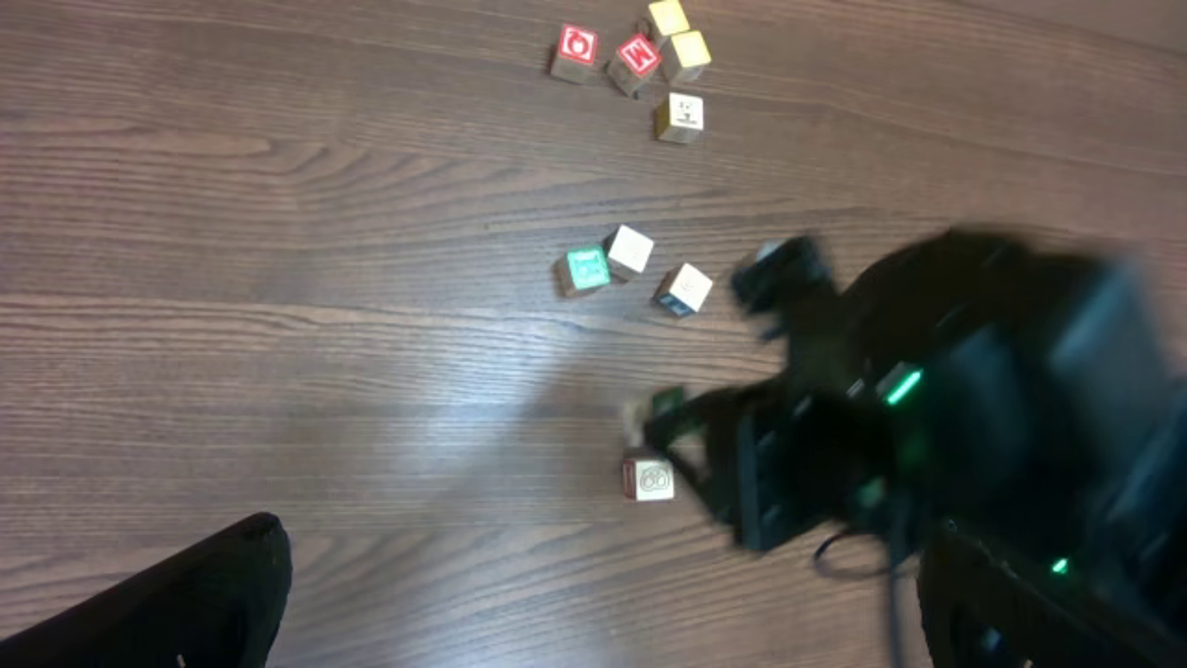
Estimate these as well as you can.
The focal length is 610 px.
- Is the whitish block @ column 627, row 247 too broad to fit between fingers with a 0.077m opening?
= no
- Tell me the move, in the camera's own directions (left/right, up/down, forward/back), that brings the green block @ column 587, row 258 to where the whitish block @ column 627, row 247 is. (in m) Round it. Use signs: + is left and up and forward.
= (-0.03, 0.01, 0.01)
